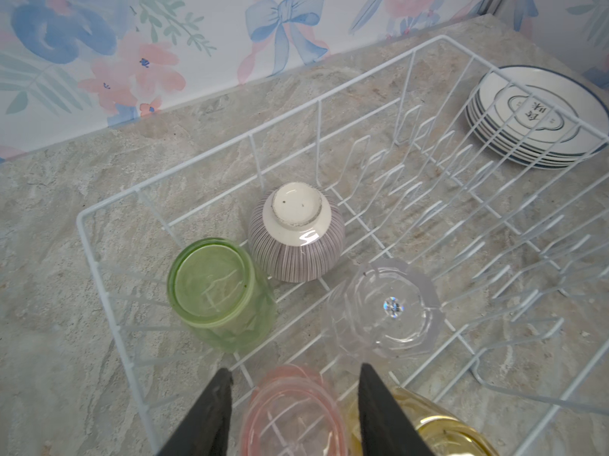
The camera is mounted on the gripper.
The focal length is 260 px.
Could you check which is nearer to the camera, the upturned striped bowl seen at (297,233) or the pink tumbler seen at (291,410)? pink tumbler
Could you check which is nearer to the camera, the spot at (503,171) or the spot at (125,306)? spot at (125,306)
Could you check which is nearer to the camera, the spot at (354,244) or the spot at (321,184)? spot at (354,244)
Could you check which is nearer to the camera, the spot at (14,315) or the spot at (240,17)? spot at (14,315)
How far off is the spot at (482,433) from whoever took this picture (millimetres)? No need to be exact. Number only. 244
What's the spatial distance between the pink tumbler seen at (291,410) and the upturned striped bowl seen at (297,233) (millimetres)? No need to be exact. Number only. 133
